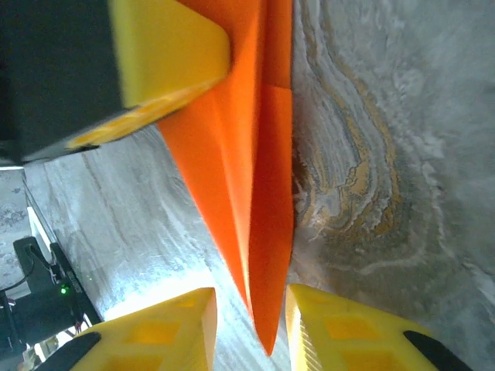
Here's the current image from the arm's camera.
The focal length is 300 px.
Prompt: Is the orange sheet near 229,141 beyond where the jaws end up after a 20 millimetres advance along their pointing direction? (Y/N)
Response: Y

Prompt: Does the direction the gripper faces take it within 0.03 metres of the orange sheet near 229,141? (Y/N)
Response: N

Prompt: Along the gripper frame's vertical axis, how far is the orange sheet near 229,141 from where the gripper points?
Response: up 39 millimetres

